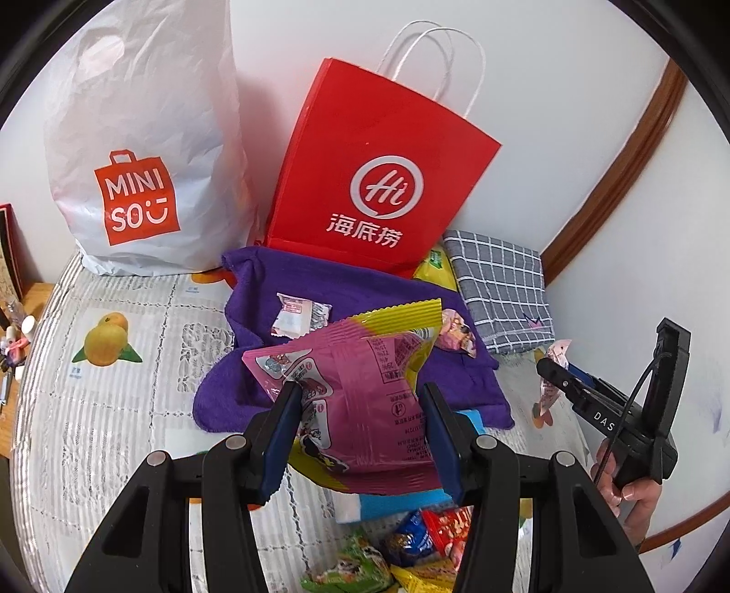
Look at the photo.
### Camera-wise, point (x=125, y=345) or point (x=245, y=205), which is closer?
point (x=125, y=345)

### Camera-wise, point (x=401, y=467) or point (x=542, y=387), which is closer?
point (x=401, y=467)

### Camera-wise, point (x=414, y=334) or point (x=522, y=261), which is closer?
point (x=414, y=334)

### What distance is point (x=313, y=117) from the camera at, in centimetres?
about 21.2 cm

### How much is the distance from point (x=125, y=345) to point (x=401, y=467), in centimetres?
about 27.1 cm

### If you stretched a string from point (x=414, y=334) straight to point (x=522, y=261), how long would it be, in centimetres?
about 57.8 cm

